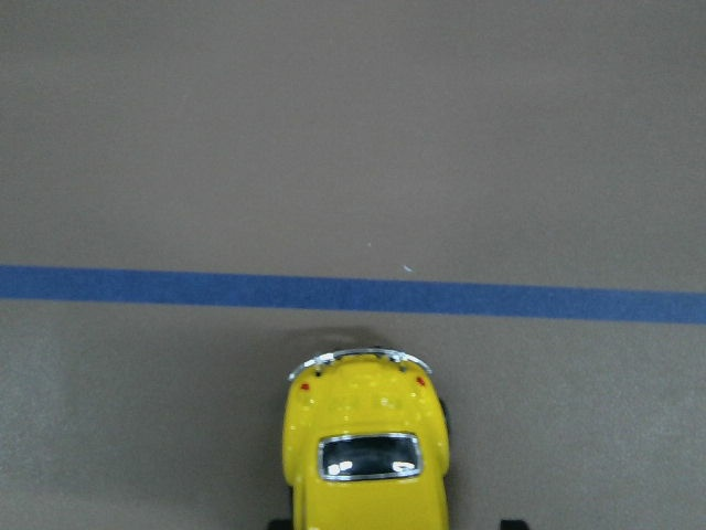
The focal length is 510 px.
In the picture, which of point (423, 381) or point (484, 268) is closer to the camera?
point (423, 381)

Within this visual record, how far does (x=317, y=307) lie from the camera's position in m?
0.184

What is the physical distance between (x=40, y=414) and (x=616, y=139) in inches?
9.15

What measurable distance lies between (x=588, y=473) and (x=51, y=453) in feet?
0.615

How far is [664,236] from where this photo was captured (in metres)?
0.189

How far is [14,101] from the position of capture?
0.622 feet

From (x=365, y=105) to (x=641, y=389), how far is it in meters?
0.144

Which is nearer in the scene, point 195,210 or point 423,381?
point 423,381

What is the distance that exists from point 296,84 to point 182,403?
12.4 centimetres

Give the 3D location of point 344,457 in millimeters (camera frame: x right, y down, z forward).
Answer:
(-2, 54, 141)

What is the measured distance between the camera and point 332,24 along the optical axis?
0.196 meters

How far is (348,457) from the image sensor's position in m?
0.141

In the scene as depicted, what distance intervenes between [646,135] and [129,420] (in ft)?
0.714

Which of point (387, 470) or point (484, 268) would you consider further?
point (484, 268)

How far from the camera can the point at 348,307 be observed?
18.4 cm

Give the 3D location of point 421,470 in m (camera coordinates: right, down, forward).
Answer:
(0.019, 0.057, 0.141)

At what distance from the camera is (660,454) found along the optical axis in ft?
0.589

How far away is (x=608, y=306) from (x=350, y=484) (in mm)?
113

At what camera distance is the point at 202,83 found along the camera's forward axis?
19.3 cm

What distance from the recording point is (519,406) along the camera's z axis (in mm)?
180

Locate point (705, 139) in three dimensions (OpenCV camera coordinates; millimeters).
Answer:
(135, -47, 194)
